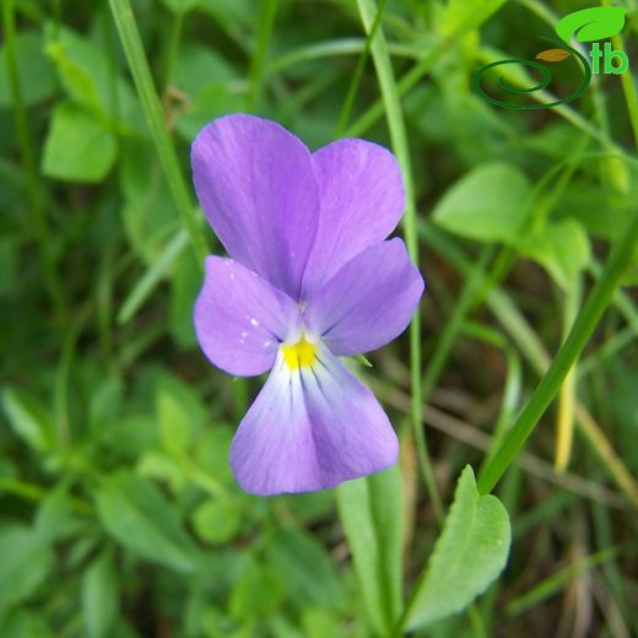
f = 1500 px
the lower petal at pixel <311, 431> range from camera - 12.5 centimetres
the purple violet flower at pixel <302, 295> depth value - 13.1 centimetres
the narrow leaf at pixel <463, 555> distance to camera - 13.0 centimetres
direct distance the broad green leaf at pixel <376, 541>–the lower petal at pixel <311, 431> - 3.0 centimetres
